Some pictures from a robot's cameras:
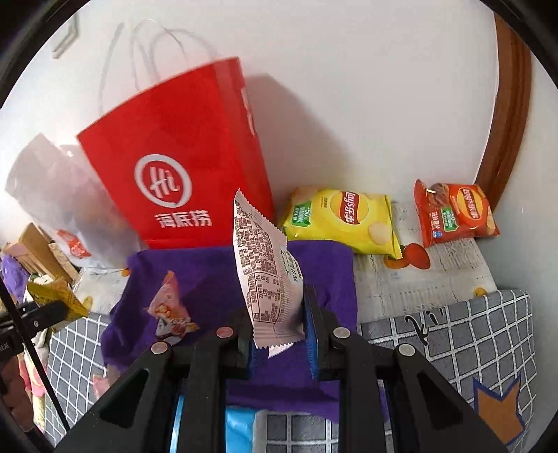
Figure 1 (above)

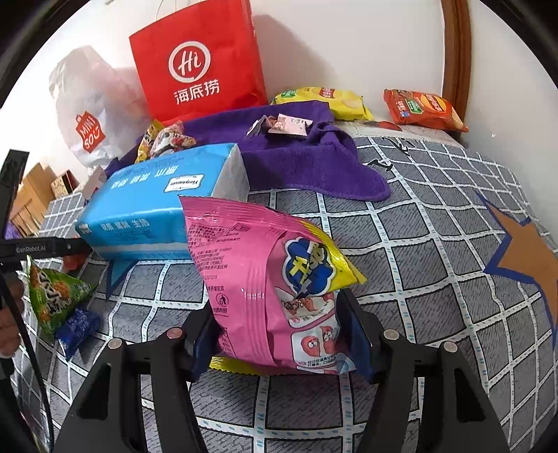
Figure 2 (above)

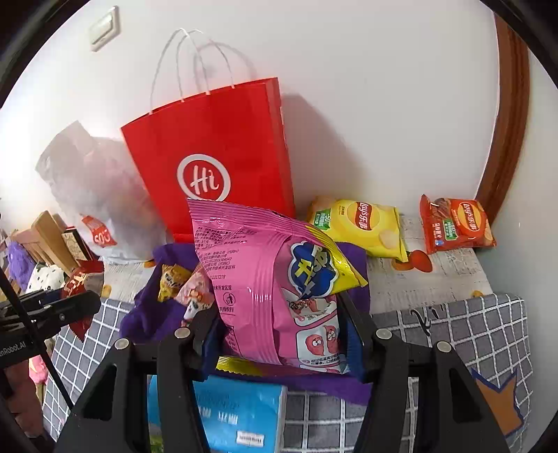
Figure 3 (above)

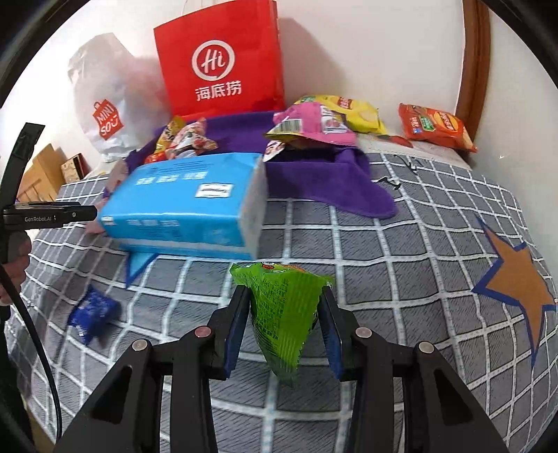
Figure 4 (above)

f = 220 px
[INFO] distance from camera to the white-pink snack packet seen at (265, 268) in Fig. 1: 0.093 metres
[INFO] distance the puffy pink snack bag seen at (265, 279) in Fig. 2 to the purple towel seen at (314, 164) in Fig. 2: 0.132 metres
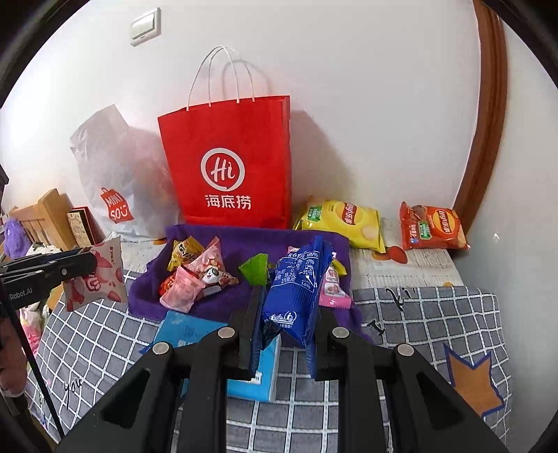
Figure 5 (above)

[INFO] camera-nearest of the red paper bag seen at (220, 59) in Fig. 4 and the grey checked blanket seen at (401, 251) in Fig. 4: The grey checked blanket
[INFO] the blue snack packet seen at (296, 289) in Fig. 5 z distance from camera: 0.088 metres
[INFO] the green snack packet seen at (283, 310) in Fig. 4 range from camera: 0.093 metres
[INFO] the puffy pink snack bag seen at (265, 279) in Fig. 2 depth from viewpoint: 0.081 metres
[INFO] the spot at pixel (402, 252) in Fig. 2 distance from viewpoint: 0.136 metres
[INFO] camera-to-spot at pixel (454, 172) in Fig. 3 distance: 0.336 metres
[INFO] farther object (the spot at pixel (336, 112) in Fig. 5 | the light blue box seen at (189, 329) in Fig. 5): The spot at pixel (336, 112) in Fig. 5
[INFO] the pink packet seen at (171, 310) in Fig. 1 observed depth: 0.229 metres
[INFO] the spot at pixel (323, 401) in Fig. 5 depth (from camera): 0.205 metres
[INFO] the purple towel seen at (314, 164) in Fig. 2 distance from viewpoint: 0.180 metres
